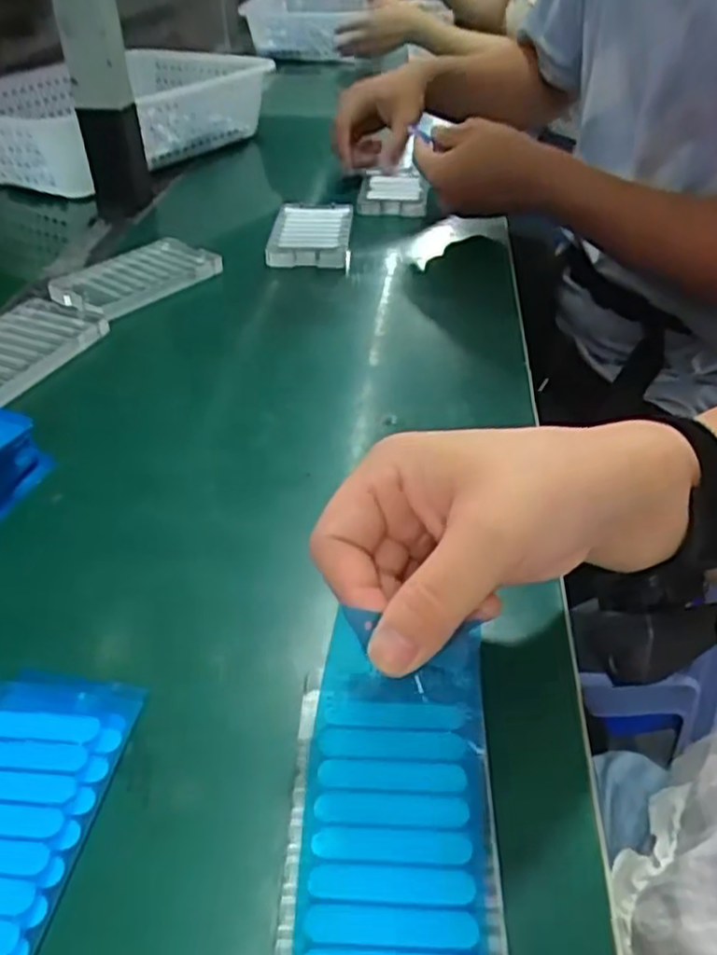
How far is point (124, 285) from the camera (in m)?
0.595
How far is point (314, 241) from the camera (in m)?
0.673
